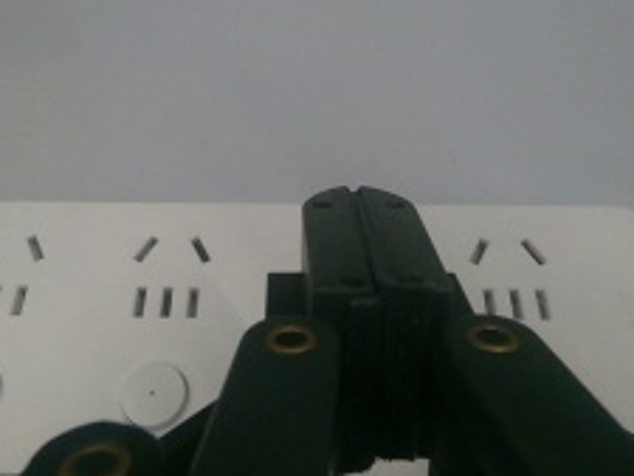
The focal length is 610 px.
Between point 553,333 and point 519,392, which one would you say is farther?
point 553,333

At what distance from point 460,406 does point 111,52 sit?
207mm

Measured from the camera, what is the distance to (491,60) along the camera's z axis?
9.18 inches

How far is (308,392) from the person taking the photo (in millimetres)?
63

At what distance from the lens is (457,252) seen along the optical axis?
0.511 feet

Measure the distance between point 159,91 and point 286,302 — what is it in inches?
6.12

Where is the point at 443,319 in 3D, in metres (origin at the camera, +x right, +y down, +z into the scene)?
(0.015, 0.010, 0.076)

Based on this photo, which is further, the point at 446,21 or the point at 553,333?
the point at 446,21

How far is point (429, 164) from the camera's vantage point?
0.684 feet

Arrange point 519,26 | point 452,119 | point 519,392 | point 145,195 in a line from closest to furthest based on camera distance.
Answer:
point 519,392 < point 145,195 < point 452,119 < point 519,26

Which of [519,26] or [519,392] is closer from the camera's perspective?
[519,392]

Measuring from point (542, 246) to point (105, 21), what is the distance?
185 mm

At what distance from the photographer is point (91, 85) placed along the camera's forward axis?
0.220 meters

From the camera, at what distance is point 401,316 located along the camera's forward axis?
2.96 inches

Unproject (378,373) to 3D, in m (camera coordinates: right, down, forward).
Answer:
(0.008, 0.016, 0.077)

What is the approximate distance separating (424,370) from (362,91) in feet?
0.534

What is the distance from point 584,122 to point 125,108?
16.4cm

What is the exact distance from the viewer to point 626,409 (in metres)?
0.139

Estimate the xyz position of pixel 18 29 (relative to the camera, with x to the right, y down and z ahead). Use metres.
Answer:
(-0.119, -0.083, 0.232)

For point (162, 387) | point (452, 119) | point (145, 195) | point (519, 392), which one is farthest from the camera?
point (452, 119)

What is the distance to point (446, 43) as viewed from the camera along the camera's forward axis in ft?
0.777

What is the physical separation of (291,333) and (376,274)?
0.013 meters

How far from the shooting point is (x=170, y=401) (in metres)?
0.134
